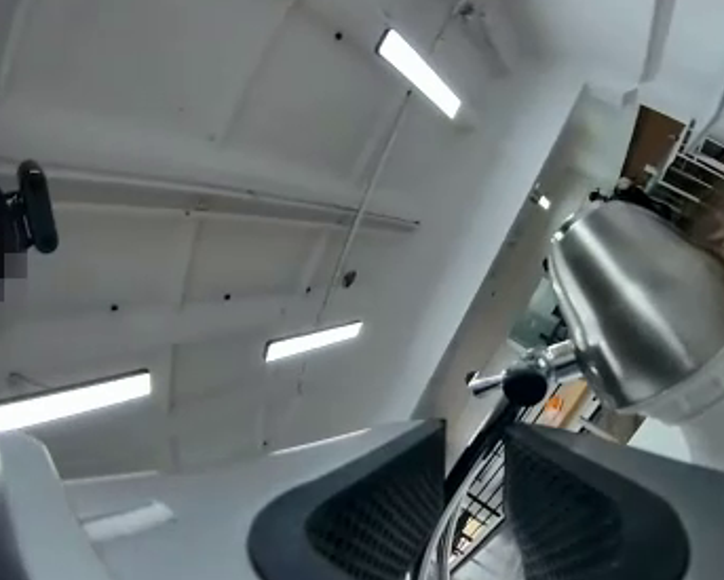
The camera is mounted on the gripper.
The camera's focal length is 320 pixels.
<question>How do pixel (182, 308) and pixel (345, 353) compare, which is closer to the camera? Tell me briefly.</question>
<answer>Measured from the camera, the closer of pixel (182, 308) and pixel (345, 353) is pixel (182, 308).</answer>
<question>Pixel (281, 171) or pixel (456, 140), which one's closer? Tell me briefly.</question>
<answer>Of pixel (456, 140) and pixel (281, 171), the camera is closer to pixel (281, 171).</answer>
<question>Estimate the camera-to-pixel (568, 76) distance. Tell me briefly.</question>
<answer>The range from the camera to pixel (568, 76) is 271 centimetres.</answer>
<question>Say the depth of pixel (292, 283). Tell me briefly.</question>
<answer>Relative to the camera, pixel (292, 283) sits at a depth of 365 centimetres.</answer>
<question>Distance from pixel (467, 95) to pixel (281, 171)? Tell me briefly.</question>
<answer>The real-world distance between pixel (281, 171) and pixel (467, 95) is approximately 239 centimetres.</answer>
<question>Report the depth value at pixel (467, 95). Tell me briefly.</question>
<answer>Pixel (467, 95) lies at roughly 328 centimetres from the camera.</answer>
